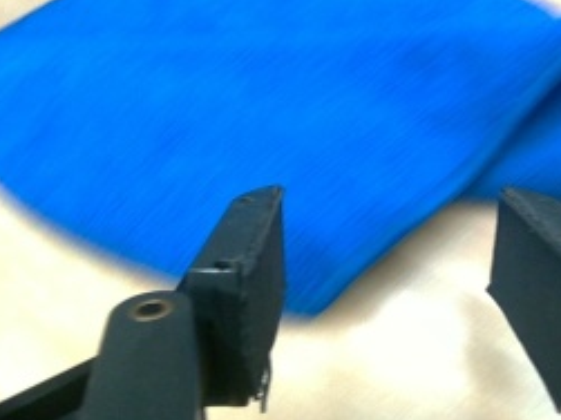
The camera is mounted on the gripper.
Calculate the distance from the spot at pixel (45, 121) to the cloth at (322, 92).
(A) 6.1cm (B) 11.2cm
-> B
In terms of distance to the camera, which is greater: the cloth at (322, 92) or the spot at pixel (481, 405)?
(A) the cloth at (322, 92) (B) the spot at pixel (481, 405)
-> A
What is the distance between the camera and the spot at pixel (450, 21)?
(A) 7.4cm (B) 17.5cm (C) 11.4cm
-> B
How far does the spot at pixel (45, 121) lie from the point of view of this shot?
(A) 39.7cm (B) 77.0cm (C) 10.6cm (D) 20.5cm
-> D
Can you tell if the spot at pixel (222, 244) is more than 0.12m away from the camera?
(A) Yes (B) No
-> B
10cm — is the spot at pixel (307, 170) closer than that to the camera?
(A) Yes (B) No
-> B
